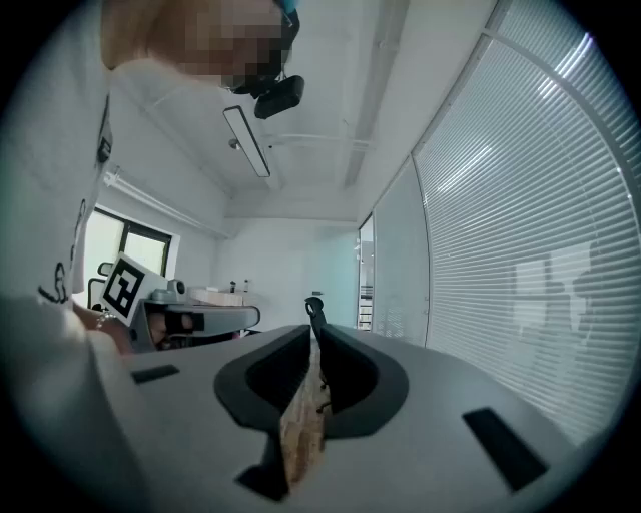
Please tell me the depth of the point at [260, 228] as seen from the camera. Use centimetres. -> about 315.2 cm
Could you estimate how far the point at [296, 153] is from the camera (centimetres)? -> about 253.1 cm
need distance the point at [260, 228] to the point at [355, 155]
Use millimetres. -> about 2430 mm
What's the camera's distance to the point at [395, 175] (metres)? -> about 1.413 m
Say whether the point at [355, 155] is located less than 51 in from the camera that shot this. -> no
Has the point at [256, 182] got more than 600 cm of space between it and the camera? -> no
